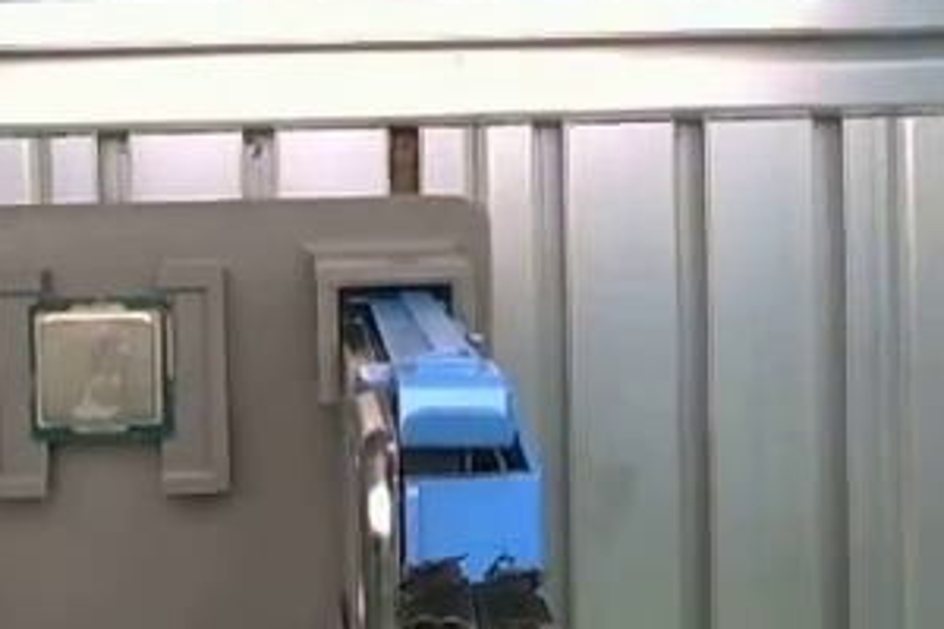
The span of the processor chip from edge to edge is 3.3 centimeters.
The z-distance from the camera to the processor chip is 32.0 centimeters.
